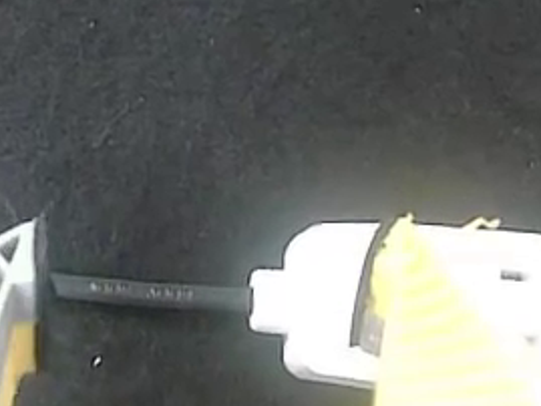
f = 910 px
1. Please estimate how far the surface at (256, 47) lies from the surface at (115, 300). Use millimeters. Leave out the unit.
63
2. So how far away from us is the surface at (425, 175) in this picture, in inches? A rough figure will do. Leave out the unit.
8
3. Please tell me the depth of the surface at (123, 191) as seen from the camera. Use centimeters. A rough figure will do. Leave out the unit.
18
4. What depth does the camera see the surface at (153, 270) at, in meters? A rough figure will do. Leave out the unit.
0.18
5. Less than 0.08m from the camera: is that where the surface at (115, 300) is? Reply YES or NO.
NO
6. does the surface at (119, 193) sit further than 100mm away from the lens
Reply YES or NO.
YES
